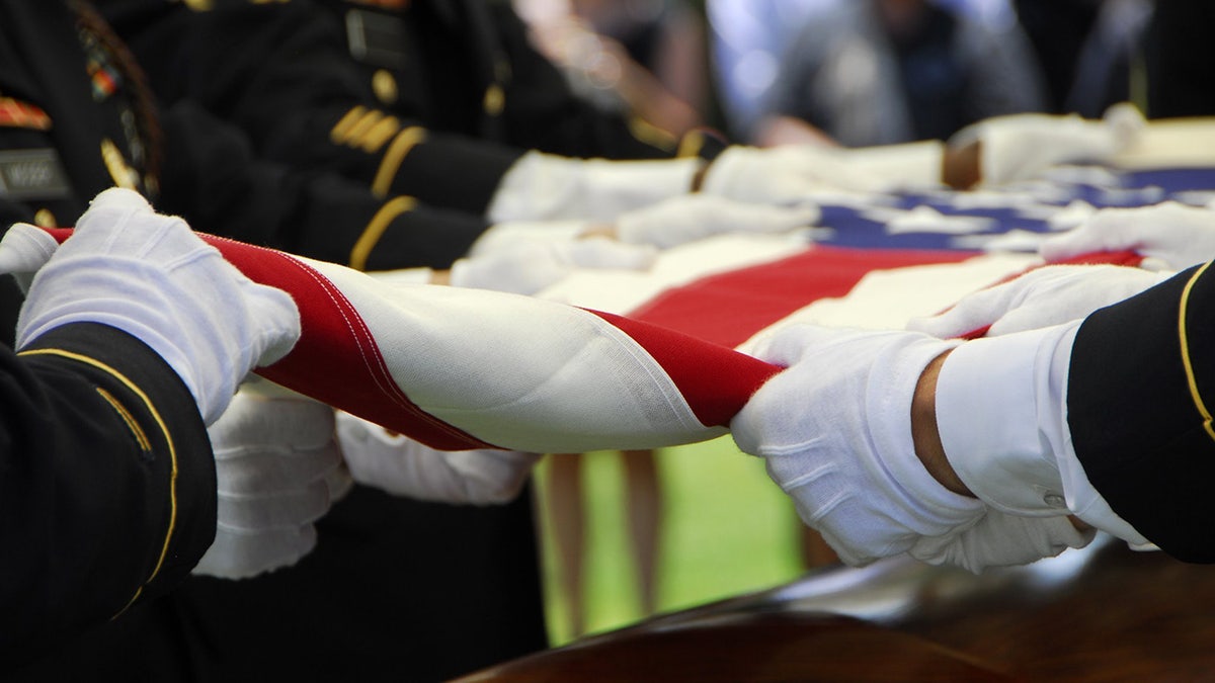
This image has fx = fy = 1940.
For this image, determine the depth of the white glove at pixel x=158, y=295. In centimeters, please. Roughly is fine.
89 centimeters
